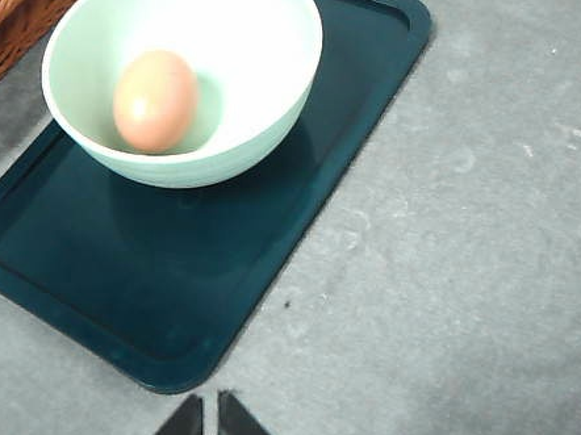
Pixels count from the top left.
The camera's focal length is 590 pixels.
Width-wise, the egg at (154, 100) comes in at 4cm.
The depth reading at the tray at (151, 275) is 30cm.
